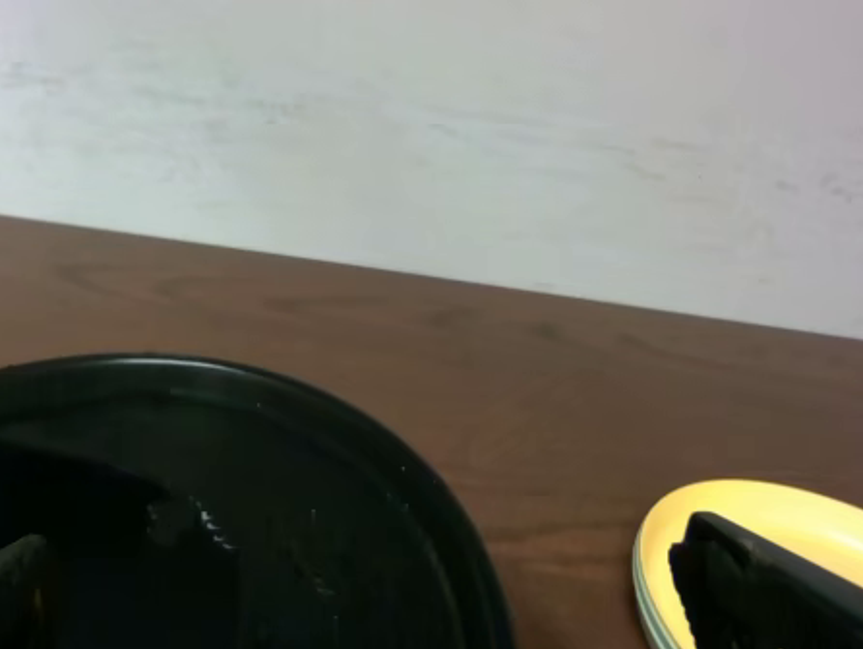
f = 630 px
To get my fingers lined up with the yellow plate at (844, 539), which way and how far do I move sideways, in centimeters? Close to 25.8 cm right.
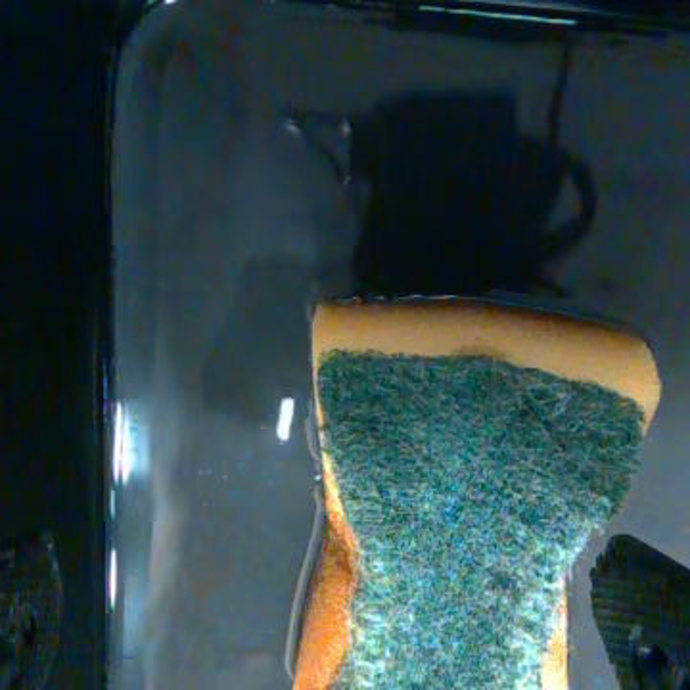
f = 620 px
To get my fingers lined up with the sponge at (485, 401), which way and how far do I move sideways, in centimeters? Close to 2.5 cm right.
